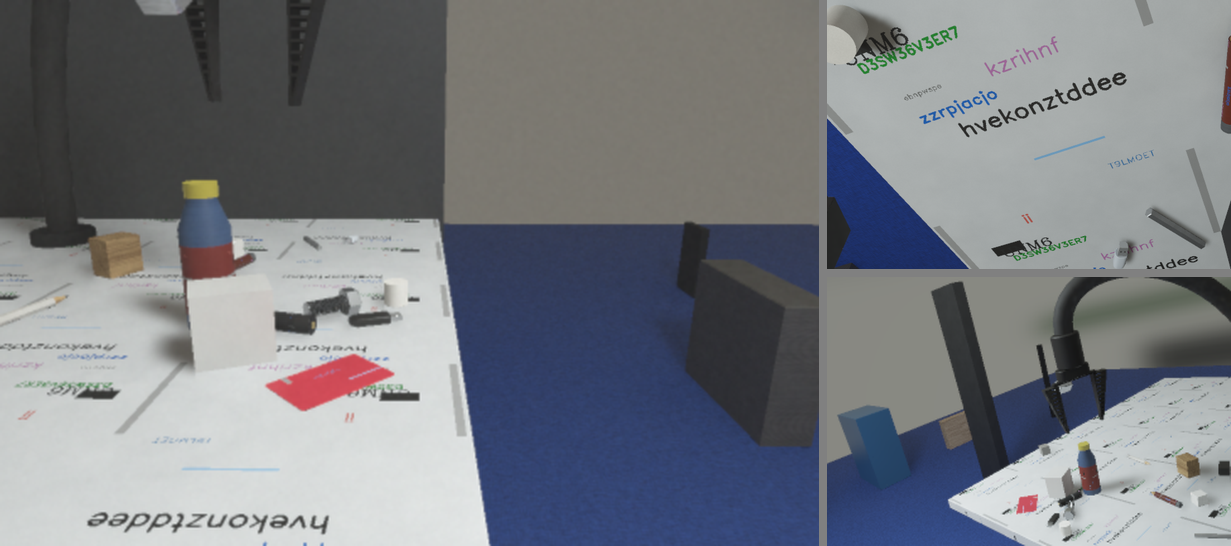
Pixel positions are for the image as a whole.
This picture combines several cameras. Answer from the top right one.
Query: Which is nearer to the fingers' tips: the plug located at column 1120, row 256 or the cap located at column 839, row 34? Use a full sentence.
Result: Comparing the plug located at column 1120, row 256 with the cap located at column 839, row 34, the fingertips are nearer to the cap.
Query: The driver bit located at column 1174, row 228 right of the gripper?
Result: Yes
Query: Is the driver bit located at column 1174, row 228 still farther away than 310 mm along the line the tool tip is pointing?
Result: No
